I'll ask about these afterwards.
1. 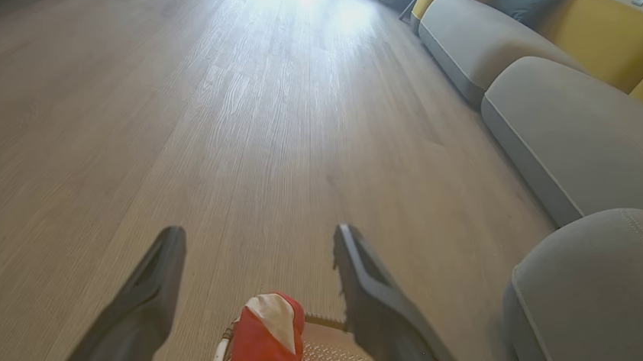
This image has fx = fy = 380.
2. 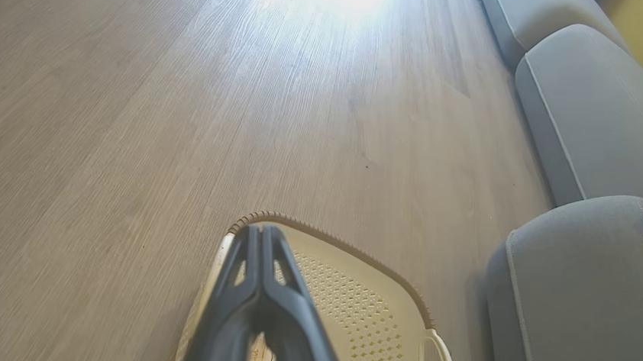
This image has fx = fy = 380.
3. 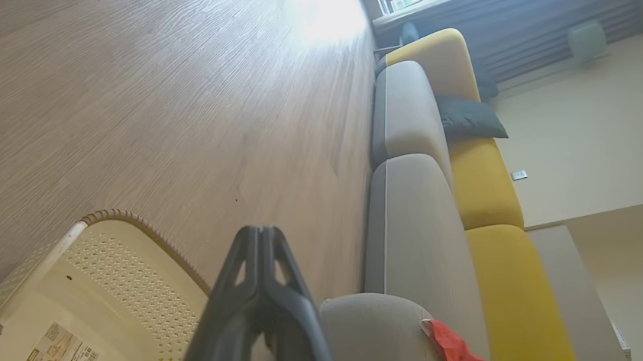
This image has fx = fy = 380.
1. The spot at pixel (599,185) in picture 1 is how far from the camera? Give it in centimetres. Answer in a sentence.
The spot at pixel (599,185) in picture 1 lies at roughly 114.4 centimetres from the camera.
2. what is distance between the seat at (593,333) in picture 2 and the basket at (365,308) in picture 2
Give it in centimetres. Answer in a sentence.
The distance of the seat at (593,333) in picture 2 from the basket at (365,308) in picture 2 is about 32.8 centimetres.
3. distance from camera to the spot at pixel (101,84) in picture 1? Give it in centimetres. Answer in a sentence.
The camera depth at the spot at pixel (101,84) in picture 1 is 92.9 centimetres.
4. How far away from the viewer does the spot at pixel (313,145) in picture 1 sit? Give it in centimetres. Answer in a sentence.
The camera is separated from the spot at pixel (313,145) in picture 1 by 110.4 centimetres.
